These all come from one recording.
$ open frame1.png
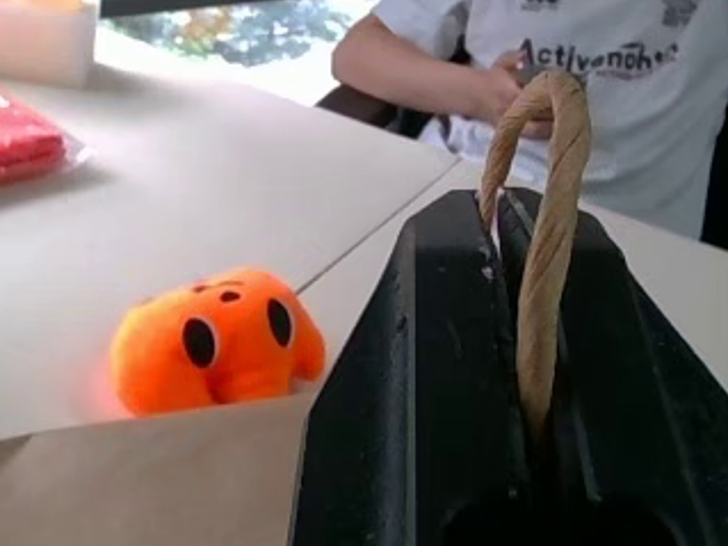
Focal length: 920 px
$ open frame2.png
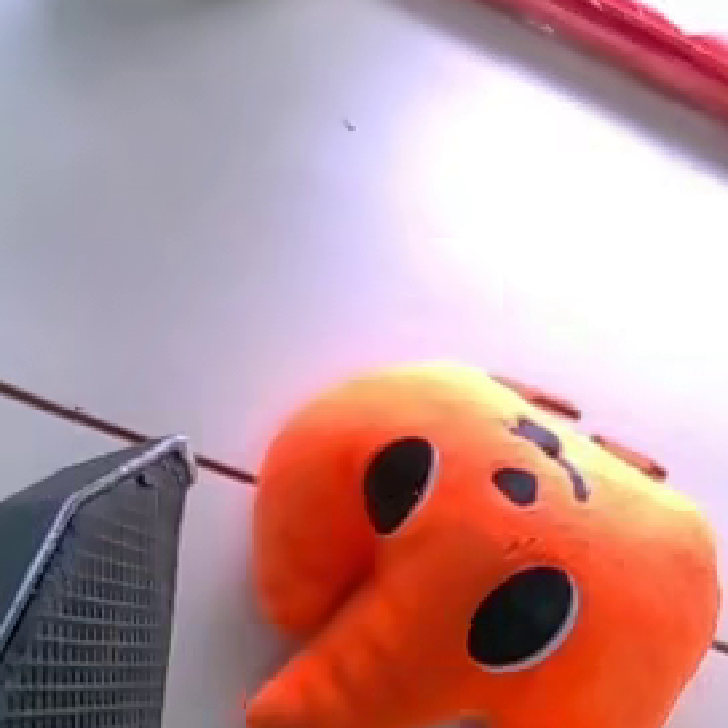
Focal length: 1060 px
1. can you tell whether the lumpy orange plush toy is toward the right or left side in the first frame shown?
left
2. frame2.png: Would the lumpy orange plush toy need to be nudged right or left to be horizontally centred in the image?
left
